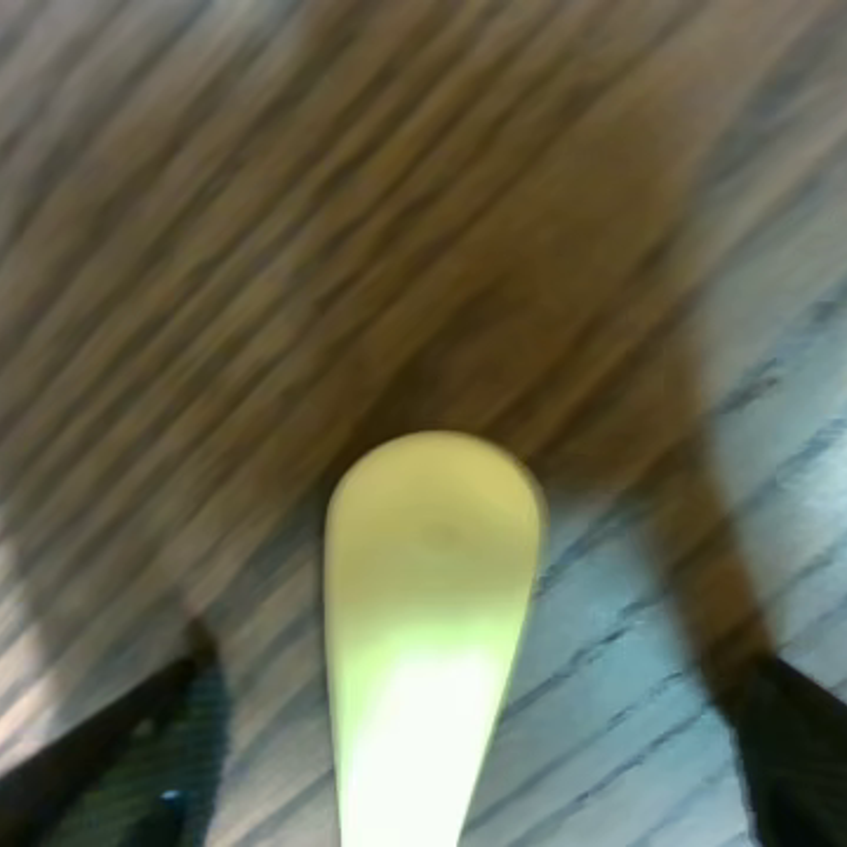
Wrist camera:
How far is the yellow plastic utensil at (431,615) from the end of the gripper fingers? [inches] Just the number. 0.7
